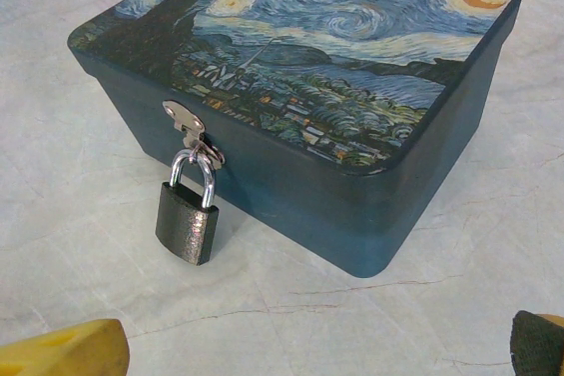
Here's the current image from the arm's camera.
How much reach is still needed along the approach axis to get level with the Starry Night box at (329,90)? About 0.072 metres along the axis.
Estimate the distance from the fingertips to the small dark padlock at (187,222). Estimated at 0.100 metres.
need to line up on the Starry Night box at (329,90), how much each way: It needs 0.003 metres right and 0.043 metres up.
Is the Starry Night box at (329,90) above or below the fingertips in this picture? In the picture, the Starry Night box at (329,90) is above the fingertips.
